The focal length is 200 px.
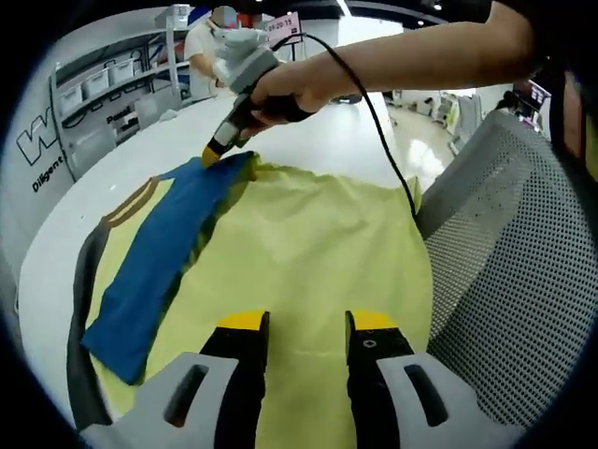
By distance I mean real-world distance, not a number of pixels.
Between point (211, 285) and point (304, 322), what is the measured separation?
8.1 cm

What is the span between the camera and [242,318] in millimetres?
97

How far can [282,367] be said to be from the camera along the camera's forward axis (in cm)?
10.5

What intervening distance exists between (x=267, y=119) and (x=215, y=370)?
236mm

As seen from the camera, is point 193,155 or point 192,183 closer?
point 192,183

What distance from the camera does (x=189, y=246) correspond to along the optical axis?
0.172 m

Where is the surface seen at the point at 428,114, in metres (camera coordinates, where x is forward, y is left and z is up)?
(3.973, -3.360, 2.951)

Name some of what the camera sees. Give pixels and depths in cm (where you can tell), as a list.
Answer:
- brown collar (130, 205)
- yellow garment (308, 243): 17.8 cm
- black cable (378, 130)
- white table (308, 140): 35.1 cm

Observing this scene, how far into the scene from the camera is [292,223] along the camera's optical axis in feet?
0.645

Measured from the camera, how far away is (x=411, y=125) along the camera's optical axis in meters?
3.137

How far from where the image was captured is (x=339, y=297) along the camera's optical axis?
141 mm

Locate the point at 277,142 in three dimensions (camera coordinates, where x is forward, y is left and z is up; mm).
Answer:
(348, 50, 152)

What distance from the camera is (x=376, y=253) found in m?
0.169

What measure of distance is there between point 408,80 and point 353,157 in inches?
6.75

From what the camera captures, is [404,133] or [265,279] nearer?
[265,279]

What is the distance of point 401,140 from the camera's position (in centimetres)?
247.9

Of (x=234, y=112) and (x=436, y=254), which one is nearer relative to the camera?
(x=436, y=254)

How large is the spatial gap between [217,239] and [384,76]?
226mm
